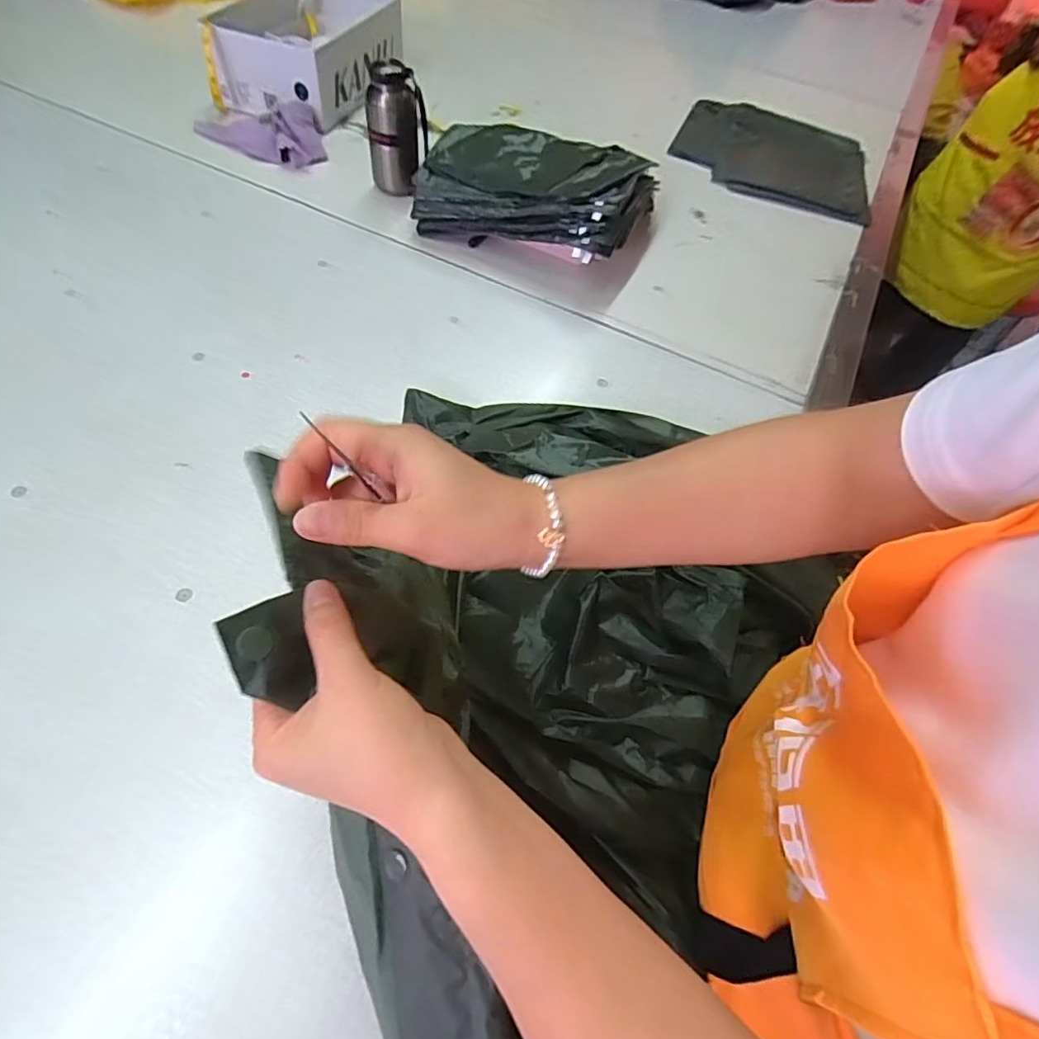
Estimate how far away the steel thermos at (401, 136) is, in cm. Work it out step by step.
Edge pixels: (388, 59), (407, 196)
Physical size parallel to the image plane ≈ 21.2 cm
Size in the image = √((407 − 388)² + (196 − 59)²) = 138 px
Focal length ≈ 550 px
Depth = focal length × physical size / size in the image = 550 × 21.2 / 138 = 84.5 cm
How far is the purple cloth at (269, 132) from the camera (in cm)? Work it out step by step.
Edge pixels: (196, 133), (313, 111)
Physical size parallel to the image plane ≈ 20.7 cm
Size in the image = √((313 − 196)² + (133 − 111)²) = 119 px
Depth = focal length × physical size / size in the image = 550 × 20.7 / 119 = 95.7 cm
